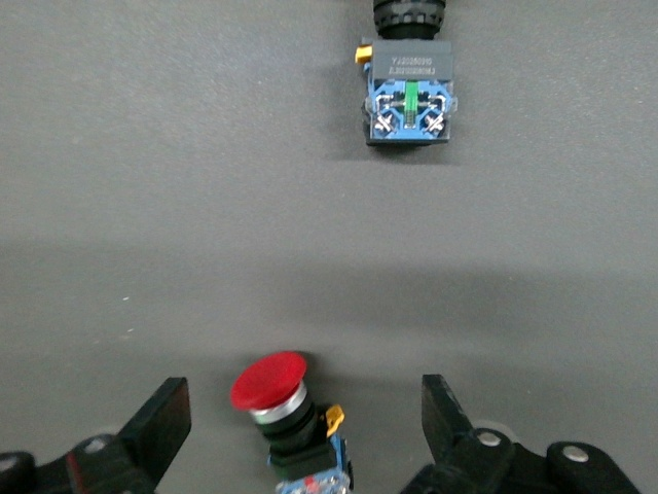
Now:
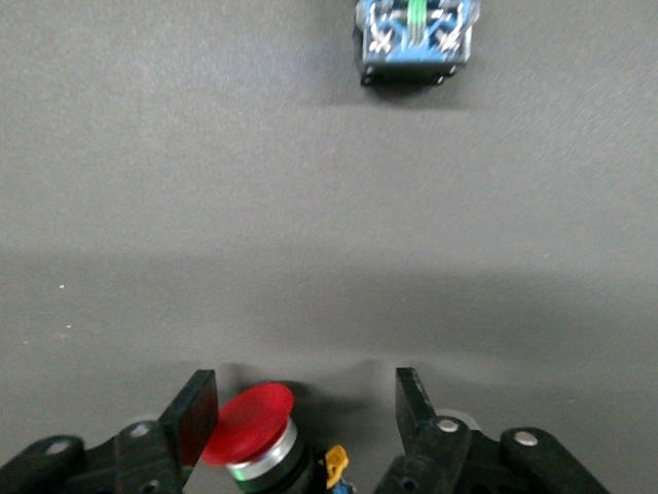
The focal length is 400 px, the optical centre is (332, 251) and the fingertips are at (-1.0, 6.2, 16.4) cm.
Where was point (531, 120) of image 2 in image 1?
[502, 172]
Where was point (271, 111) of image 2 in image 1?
[293, 163]
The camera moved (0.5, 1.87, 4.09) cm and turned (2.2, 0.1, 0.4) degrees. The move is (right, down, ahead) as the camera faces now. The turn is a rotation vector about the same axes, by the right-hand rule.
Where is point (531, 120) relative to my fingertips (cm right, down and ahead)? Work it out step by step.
In image 1: (502, 172)
Lens distortion: small
Without the rotation = (502, 172) rotated by (-2.2, -0.1, -0.4) degrees = (500, 187)
Shift in y = 187 - 120 = 67 px
Pixels from centre = 187 - 251 = -64 px
Depth = (focal length * move down - pixels from centre * move ahead) / shift = (400 * 1.87 - (-64) * 4.09) / 67 = (748 - (-261.76)) / 67 = 1009.76 / 67 = 15.1 cm
Right of the camera = (x - centre x) * depth / focal length = (531 - 332) * 15.1 / 400 = 7.5 cm
Down from the camera = (y - centre y) * depth / focal length = (120 - 251) * 15.1 / 400 = -4.9 cm
From the fingertips = (right, down, depth) - fingertips = (7.5, -4.9, 15.1) - (-1.0, 6.2, 16.4) = (8.5, -11.1, -1.3) cm
Between the fingers? no
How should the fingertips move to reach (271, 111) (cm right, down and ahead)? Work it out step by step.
In image 1: (293, 163)
Lens distortion: small
Without the rotation = (293, 163) rotated by (-2.2, -0.1, -0.4) degrees = (292, 179)
Shift in y = 179 - 111 = 68 px
Pixels from centre = 179 - 251 = -72 px
Depth = (focal length * move down - pixels from centre * move ahead) / shift = (400 * 1.87 - (-72) * 4.09) / 68 = (748 - (-294.48)) / 68 = 1042.48 / 68 = 15.3 cm
Right of the camera = (x - centre x) * depth / focal length = (271 - 332) * 15.3 / 400 = -2.3 cm
Down from the camera = (y - centre y) * depth / focal length = (111 - 251) * 15.3 / 400 = -5.4 cm
From the fingertips = (right, down, depth) - fingertips = (-2.3, -5.4, 15.3) - (-1.0, 6.2, 16.4) = (-1.3, -11.6, -1.1) cm
Between the fingers? no
